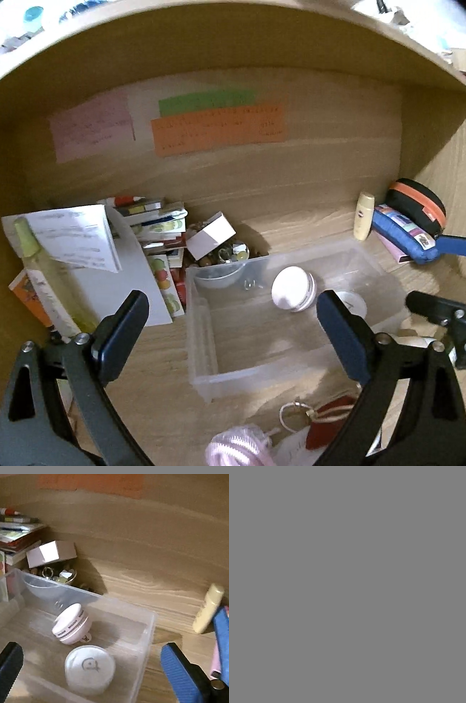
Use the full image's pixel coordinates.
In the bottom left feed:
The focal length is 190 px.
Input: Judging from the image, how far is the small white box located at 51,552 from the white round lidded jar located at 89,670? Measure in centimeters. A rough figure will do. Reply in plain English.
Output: The straight-line distance between the small white box located at 51,552 and the white round lidded jar located at 89,670 is 21 centimeters.
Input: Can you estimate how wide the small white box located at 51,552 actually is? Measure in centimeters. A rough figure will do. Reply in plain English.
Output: The width across the small white box located at 51,552 works out to 4 centimeters.
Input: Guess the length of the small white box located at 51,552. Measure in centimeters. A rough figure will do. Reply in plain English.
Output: Taking its longest dimension, the small white box located at 51,552 measures about 10 centimeters.
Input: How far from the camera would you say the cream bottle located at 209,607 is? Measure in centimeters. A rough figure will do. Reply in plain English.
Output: The range from the camera to the cream bottle located at 209,607 is 29 centimeters.
